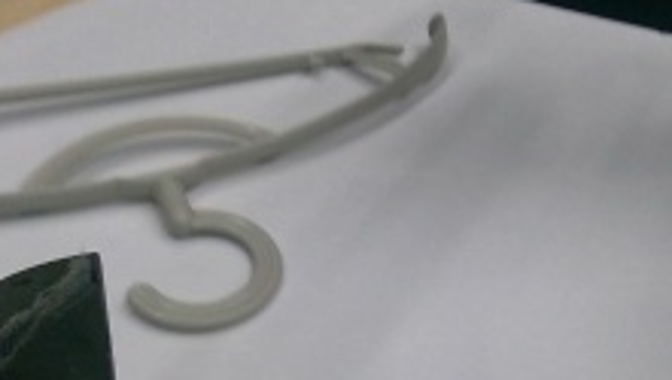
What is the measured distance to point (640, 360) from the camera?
0.822ft

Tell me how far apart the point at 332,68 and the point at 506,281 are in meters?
0.201

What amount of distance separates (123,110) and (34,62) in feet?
0.268

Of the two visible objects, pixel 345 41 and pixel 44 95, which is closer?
pixel 44 95

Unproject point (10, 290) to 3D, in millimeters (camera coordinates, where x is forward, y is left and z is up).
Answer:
(77, 37, -12)

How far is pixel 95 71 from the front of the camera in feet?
1.343

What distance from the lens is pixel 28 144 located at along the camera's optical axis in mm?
348

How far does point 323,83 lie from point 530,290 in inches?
7.66

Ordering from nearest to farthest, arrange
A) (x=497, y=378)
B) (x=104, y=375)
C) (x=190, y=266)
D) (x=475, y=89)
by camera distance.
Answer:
(x=104, y=375) → (x=497, y=378) → (x=190, y=266) → (x=475, y=89)

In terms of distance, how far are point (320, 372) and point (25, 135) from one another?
214 millimetres

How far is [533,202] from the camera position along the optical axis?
32.8 centimetres

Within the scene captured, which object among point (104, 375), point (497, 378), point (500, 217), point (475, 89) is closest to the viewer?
point (104, 375)

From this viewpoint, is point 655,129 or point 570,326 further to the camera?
point 655,129

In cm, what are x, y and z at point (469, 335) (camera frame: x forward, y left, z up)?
(25.8, -5.4, -5.8)

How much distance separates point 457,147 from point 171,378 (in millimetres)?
200

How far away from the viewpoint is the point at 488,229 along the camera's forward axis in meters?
0.310

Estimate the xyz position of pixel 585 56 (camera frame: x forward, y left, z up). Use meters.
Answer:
(0.461, -0.176, 0.094)

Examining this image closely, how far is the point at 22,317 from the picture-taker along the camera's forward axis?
0.071m

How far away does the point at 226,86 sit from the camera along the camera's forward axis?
40.5cm

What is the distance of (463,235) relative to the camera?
1.002ft

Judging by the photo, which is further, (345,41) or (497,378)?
(345,41)

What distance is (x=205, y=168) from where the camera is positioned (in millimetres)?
326

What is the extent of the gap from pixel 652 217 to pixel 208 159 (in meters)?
0.223
